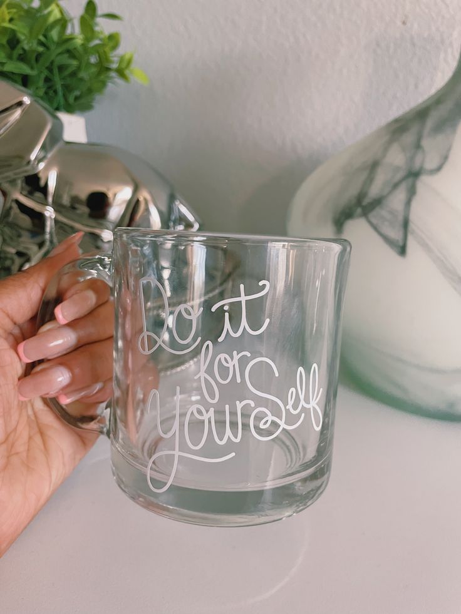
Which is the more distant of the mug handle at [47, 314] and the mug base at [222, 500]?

The mug handle.

